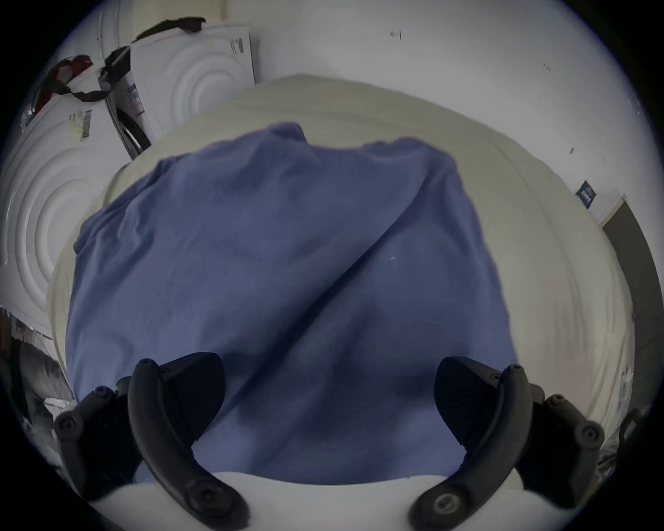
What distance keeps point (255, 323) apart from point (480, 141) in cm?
54.7

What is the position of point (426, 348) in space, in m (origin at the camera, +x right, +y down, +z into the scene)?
(0.060, 0.053, 0.109)

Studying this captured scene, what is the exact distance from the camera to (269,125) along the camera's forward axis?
24.5 centimetres

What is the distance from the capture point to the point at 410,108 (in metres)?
0.358

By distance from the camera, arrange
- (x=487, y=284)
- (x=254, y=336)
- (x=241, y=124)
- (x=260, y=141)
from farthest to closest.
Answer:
(x=241, y=124) > (x=260, y=141) > (x=487, y=284) > (x=254, y=336)

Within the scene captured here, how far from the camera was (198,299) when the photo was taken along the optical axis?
11.8cm

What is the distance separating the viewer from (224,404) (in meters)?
0.087

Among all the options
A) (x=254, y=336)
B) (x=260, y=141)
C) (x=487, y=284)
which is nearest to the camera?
(x=254, y=336)

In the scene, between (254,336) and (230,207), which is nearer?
(254,336)

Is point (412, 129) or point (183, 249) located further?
point (412, 129)

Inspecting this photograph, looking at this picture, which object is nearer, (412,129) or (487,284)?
(487,284)

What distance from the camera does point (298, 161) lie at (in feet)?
0.555

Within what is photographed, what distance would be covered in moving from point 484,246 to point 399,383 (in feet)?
0.481

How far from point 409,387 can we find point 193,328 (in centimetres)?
14.6

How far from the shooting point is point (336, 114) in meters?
0.273

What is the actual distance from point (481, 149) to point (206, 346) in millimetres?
521

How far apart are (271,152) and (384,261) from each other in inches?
5.50

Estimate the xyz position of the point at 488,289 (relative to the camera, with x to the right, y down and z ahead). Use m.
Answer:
(0.130, 0.020, 0.129)

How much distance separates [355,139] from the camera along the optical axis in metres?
0.225

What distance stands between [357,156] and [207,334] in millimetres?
225

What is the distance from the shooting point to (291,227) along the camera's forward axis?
5.88 inches

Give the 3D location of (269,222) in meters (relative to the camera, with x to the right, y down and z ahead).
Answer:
(-0.051, -0.036, 0.151)

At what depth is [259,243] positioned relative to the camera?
0.142 metres
